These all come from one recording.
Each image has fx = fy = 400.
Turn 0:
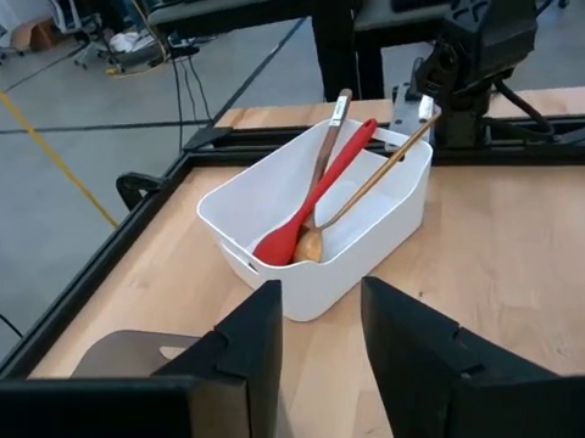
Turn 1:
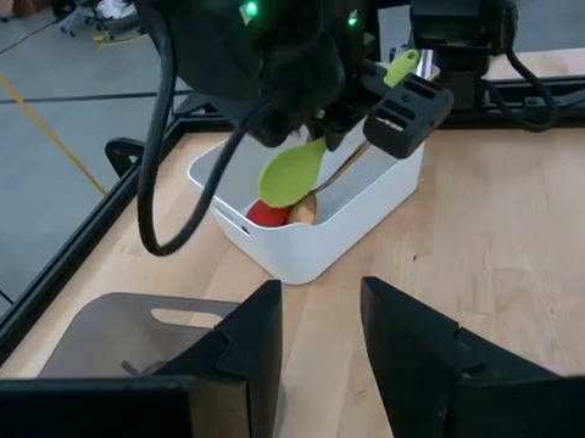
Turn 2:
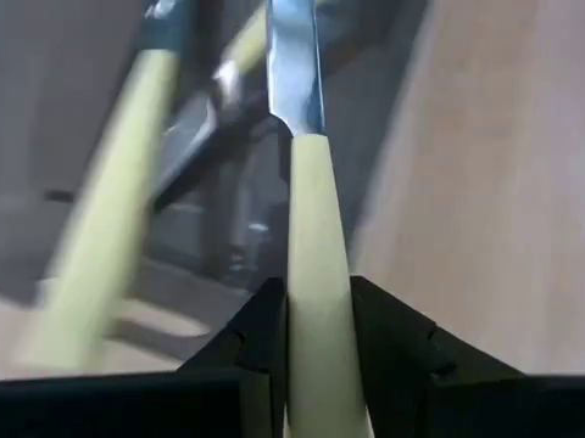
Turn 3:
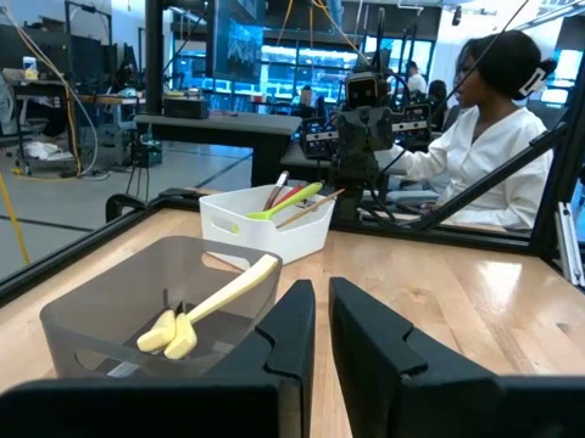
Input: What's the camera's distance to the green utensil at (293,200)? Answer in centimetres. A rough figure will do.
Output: 66cm
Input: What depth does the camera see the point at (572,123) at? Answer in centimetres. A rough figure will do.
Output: 66cm
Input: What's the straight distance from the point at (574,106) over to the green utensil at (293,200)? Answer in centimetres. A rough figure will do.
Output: 48cm
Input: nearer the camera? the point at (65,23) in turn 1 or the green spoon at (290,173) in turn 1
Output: the green spoon at (290,173) in turn 1
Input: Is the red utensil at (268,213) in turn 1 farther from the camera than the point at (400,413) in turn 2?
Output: yes
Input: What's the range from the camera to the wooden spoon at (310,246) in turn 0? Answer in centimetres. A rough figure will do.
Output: 36cm
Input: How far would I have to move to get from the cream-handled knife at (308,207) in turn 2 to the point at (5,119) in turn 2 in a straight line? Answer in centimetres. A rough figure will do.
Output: 18cm
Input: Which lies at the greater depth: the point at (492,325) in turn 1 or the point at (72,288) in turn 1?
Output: the point at (72,288) in turn 1
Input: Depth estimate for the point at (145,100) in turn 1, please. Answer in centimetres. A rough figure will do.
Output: 280cm
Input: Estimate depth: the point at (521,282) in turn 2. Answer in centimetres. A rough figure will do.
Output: 19cm
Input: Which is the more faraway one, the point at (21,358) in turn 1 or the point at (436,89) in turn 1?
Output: the point at (21,358) in turn 1
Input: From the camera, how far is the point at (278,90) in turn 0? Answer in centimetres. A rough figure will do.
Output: 288cm
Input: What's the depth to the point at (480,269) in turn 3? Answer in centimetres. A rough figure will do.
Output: 65cm
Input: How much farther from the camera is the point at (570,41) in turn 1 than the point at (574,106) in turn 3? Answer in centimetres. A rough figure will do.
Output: 151cm
